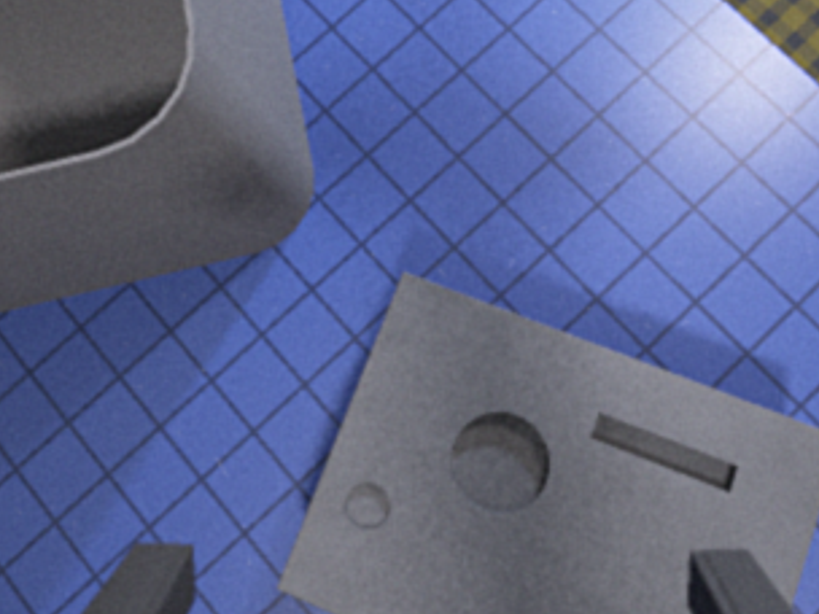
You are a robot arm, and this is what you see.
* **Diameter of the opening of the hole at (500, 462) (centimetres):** 4.4 centimetres
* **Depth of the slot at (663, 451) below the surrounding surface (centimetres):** 0.9 centimetres
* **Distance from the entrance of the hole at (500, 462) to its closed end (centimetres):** 0.8 centimetres
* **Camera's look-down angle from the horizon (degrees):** 81 degrees
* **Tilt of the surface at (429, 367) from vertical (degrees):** 90 degrees
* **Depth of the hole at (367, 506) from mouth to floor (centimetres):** 0.3 centimetres
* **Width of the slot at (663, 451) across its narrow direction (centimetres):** 1.2 centimetres
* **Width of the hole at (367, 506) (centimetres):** 2.0 centimetres
